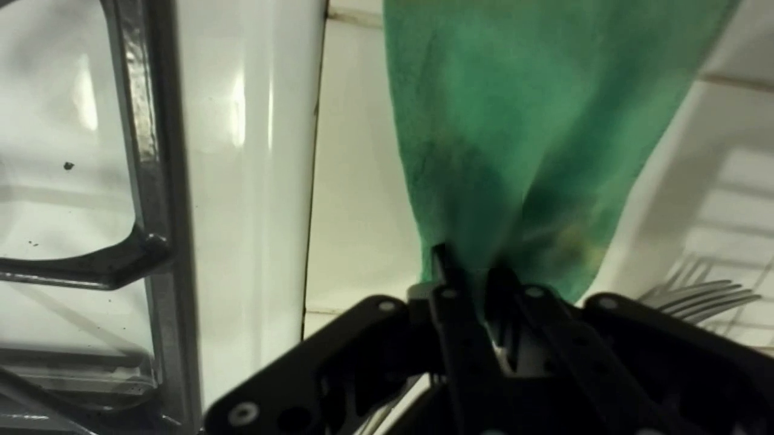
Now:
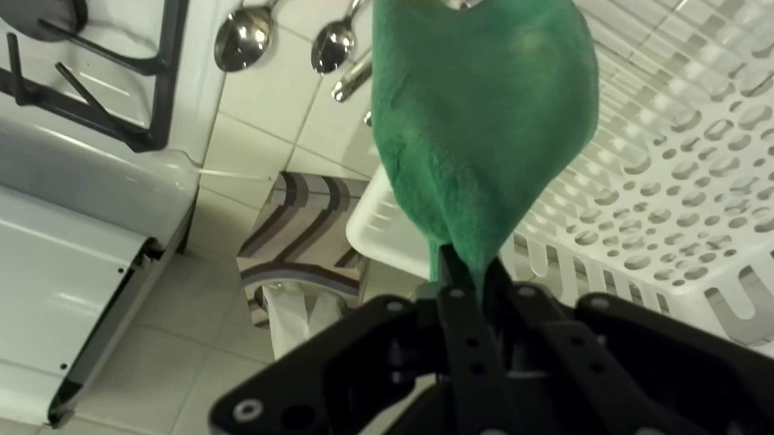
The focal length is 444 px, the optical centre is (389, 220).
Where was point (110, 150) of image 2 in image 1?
out of view
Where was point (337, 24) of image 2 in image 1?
out of view
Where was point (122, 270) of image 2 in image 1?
out of view
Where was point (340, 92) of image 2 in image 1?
out of view
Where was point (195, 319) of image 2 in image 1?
out of view
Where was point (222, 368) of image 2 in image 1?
out of view
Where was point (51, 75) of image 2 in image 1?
out of view
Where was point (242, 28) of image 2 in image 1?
out of view
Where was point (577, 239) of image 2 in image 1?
out of view
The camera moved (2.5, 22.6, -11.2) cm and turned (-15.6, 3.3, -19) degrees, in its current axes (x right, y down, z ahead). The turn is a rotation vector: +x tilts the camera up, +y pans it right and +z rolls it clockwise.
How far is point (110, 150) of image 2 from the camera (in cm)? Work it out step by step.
Match in image 1: out of view, so can't triangulate
Depth by eye ≈ 49.2 cm
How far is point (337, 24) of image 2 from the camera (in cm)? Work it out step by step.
Match in image 1: out of view, so can't triangulate
Depth by eye ≈ 36.1 cm
